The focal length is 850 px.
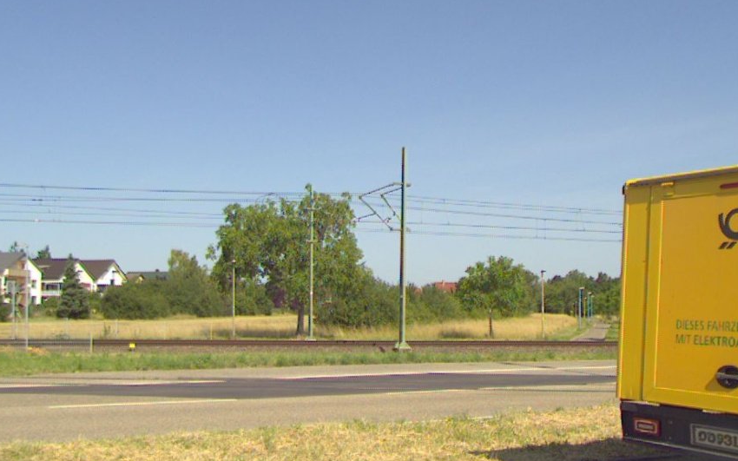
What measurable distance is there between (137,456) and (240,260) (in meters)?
46.4

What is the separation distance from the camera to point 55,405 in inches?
473

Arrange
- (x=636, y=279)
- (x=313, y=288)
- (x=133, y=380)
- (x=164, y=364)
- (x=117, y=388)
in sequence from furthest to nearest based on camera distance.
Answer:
(x=313, y=288)
(x=164, y=364)
(x=133, y=380)
(x=117, y=388)
(x=636, y=279)

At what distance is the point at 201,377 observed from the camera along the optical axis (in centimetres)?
1699

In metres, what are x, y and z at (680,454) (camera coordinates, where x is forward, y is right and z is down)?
(4.27, 1.53, 1.07)

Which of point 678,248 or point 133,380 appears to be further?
point 133,380

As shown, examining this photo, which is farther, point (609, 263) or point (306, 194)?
point (306, 194)

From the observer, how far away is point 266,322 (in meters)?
59.4

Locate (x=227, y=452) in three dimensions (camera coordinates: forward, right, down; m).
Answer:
(8.14, -1.39, 2.08)

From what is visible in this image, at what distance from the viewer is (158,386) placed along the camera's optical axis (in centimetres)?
1493

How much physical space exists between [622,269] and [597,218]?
0.32 metres

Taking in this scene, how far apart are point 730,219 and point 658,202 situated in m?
0.43

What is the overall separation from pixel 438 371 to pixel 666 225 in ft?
49.5

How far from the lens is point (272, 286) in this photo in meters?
56.3

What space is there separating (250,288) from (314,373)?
3566 centimetres

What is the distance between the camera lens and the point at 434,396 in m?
14.2

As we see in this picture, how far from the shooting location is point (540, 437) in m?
5.01

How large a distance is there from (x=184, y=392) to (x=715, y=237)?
37.2 ft

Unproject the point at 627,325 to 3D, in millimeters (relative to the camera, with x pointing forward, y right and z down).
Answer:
(4551, 1346, 480)

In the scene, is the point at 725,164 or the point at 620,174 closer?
the point at 725,164

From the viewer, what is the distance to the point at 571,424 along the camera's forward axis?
15.9ft

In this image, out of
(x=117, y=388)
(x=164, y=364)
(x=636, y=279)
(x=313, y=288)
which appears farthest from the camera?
(x=313, y=288)

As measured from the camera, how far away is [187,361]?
2054cm
